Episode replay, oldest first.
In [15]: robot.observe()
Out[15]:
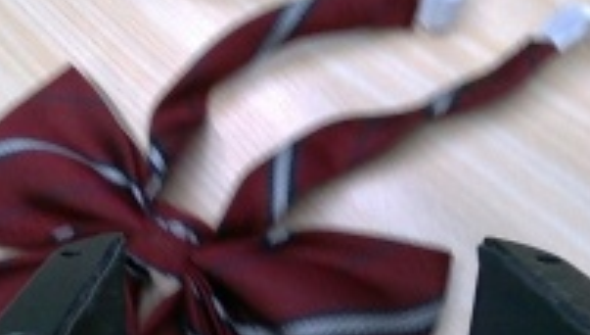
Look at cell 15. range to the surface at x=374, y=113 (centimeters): 17.8
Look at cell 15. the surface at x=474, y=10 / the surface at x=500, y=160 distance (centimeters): 5.0
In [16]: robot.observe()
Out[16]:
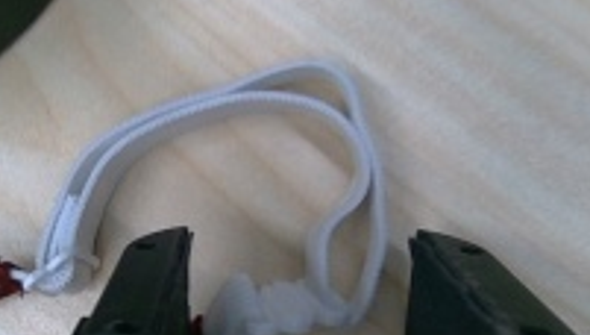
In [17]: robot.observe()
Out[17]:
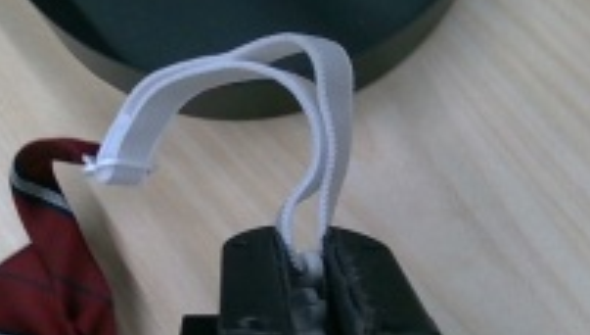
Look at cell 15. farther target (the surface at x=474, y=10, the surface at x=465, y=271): surface at x=474, y=10
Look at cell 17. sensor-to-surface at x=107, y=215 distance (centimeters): 19.0
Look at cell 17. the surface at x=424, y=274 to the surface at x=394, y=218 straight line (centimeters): 1.8
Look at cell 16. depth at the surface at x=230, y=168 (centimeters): 11.9
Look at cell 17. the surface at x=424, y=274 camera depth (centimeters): 18.7
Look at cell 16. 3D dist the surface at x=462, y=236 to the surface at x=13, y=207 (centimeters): 8.5
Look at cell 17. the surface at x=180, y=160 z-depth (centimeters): 19.5
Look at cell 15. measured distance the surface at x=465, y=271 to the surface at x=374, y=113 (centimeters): 4.9
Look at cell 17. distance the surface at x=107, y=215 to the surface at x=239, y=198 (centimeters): 4.1
